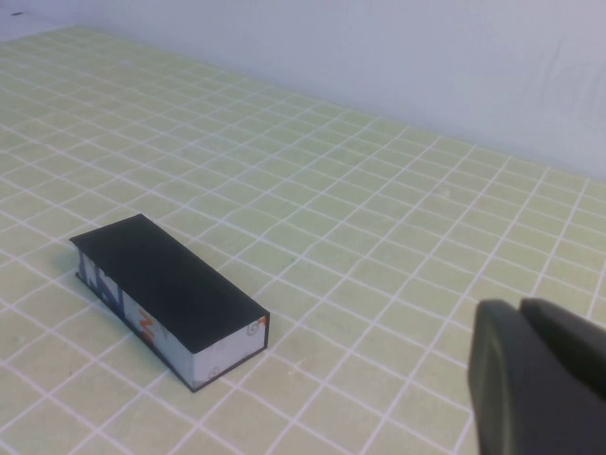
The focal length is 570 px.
Could you tell me whether the case would fit into a gap 10 centimetres wide? Return a boolean. true
Guess how far the case is from the lens. In cm, please. approximately 41.9 centimetres
